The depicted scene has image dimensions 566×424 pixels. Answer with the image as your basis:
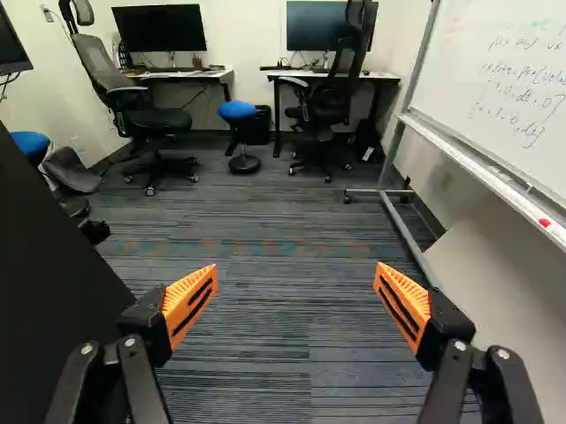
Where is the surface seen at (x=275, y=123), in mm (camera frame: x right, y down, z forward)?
(-174, -1157, 2494)

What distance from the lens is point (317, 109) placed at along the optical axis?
1702 millimetres

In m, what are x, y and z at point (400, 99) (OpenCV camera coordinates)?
(1.043, -1.156, 1.992)

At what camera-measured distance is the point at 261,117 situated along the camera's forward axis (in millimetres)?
2484

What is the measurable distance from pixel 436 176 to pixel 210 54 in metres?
2.51

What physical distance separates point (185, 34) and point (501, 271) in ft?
9.73

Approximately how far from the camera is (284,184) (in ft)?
6.46

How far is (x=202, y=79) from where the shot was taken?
1939 mm

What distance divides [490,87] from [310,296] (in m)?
1.12

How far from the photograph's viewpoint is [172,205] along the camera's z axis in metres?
1.70

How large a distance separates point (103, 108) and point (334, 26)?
244.8cm

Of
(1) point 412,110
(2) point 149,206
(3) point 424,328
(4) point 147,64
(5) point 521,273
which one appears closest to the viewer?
(3) point 424,328

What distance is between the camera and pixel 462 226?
103.0 cm

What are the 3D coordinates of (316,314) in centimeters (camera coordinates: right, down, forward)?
(12.7, 45.9, 103.2)

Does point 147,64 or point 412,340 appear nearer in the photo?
point 412,340

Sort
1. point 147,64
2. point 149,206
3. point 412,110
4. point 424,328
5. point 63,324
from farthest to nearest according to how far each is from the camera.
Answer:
point 147,64, point 149,206, point 412,110, point 63,324, point 424,328

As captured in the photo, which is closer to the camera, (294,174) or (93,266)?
(93,266)

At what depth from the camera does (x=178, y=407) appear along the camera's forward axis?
76.3 cm

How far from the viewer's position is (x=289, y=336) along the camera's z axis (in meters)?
0.96

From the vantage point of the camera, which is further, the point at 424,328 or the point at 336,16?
the point at 336,16

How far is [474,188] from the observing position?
1119 mm

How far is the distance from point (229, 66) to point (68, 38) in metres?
1.37

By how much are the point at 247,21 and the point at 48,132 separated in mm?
2015
